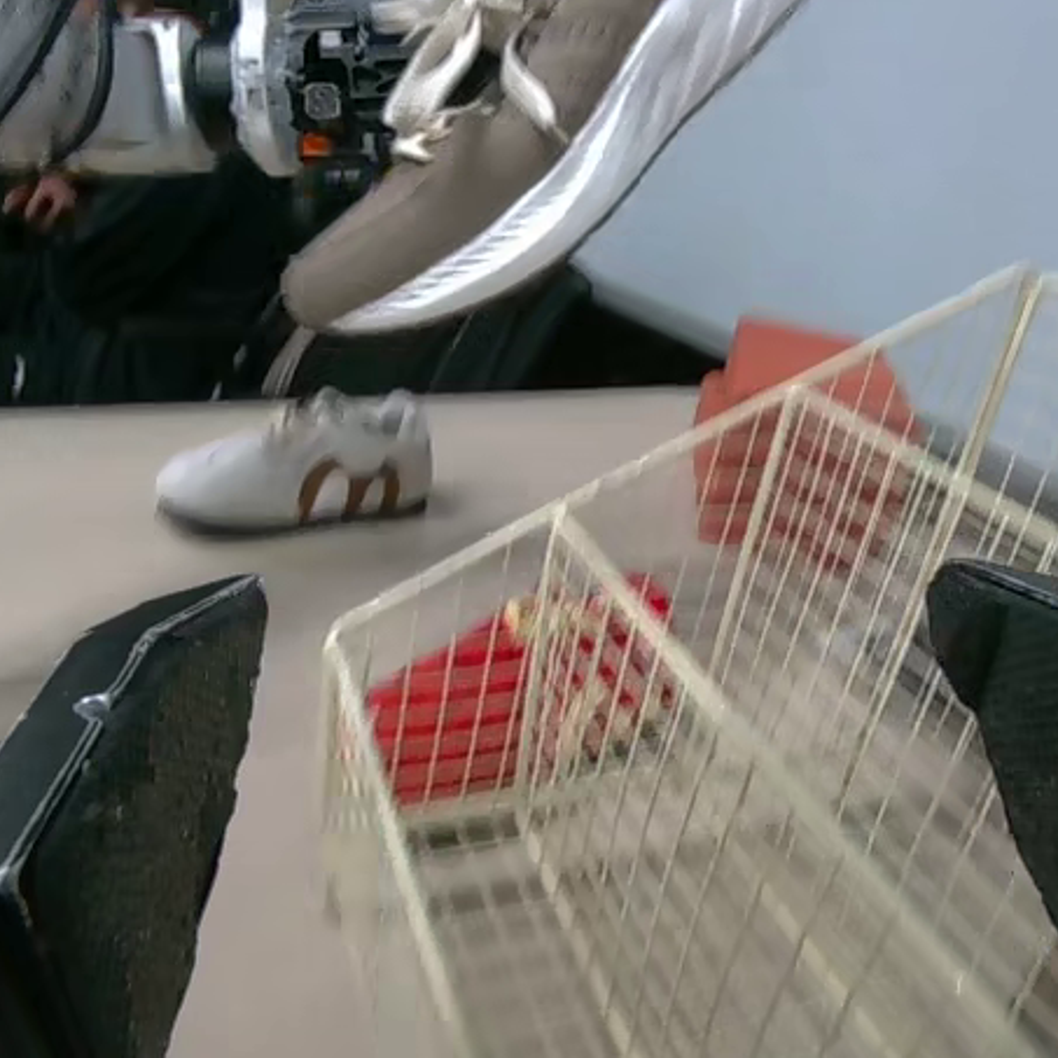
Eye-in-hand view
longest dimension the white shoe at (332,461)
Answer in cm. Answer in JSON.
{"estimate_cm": 14.6}
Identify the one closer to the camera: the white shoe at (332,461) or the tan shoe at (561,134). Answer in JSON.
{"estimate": "tan shoe"}
